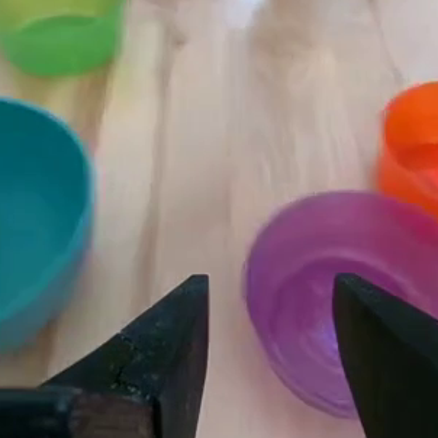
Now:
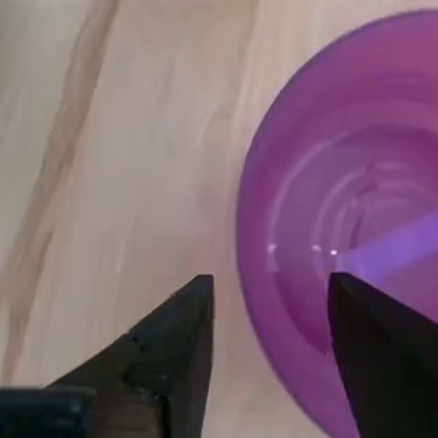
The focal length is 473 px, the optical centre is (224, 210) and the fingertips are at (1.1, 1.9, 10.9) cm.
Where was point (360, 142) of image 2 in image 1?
[305, 269]
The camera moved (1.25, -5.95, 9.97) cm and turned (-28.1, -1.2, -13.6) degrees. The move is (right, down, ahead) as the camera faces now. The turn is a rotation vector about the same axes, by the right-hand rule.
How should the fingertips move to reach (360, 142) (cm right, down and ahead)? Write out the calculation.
Match in image 1: (305, 269)
Lens distortion: small
With the camera's turn undone = (305, 269) rotated by (28.1, 1.2, 13.6) degrees = (332, 51)
Parallax in y = 51 − 142 = -91 px
Pixels from centre = 51 − 210 = -159 px
Depth = (focal length × move down − pixels from centre × move ahead) ÷ parallax = (473 × (-5.95) − (-159) × 9.97) ÷ (-91) = (-2814.35 − (-1585.23)) ÷ (-91) = -1229.12 ÷ (-91) = 13.5 cm
Right of the camera = (x − centre x) × depth ÷ focal length = (360 − 224) × 13.5 ÷ 473 = 3.9 cm
Down from the camera = (y − centre y) × depth ÷ focal length = (142 − 210) × 13.5 ÷ 473 = -1.9 cm
From the fingertips = (right, down, depth) − fingertips = (3.9, -1.9, 13.5) − (1.1, 1.9, 10.9) = (2.8, -3.8, 2.6) cm
Between the fingers? no
